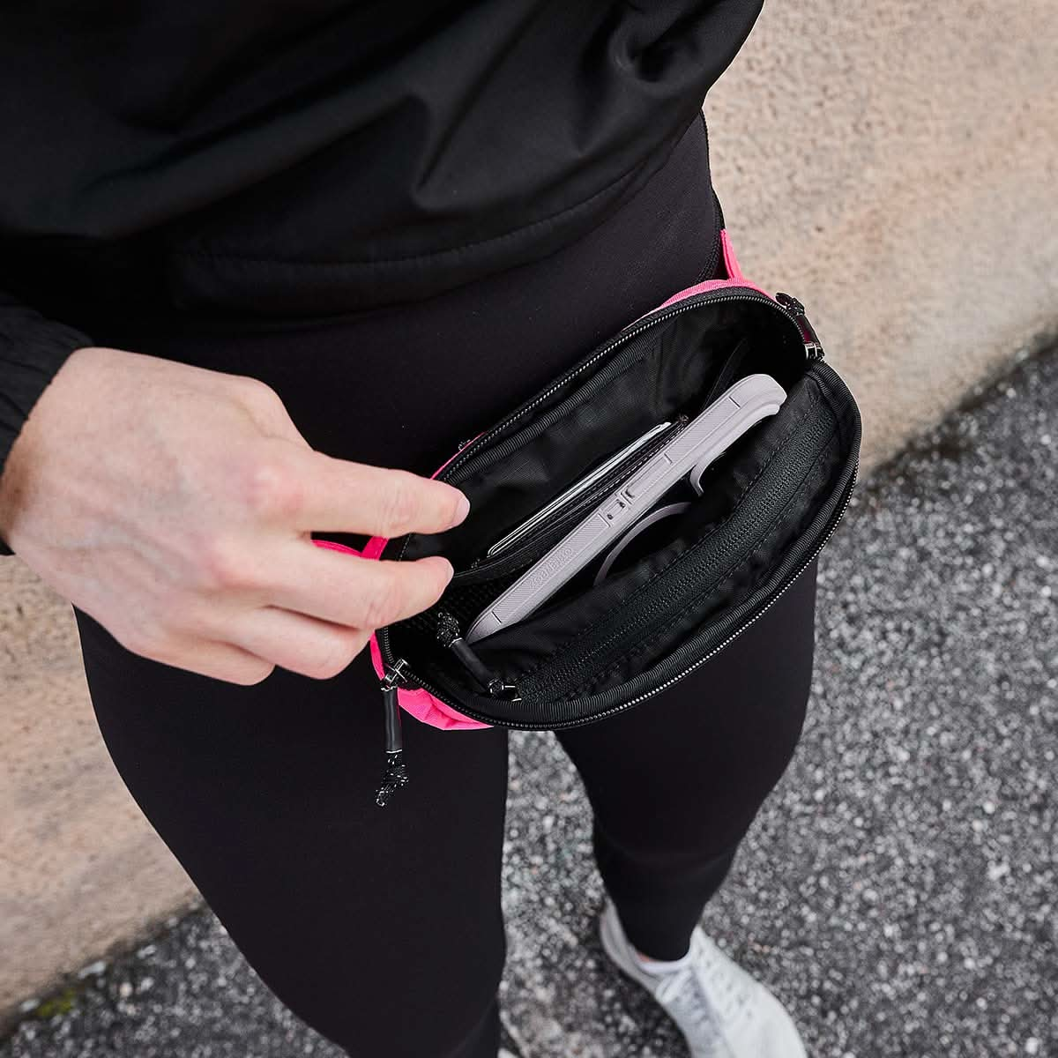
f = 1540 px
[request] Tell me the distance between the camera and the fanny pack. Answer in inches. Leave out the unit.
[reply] 23
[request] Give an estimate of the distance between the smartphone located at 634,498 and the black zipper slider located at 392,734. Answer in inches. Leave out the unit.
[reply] 5
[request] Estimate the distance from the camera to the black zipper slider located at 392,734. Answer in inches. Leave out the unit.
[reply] 22
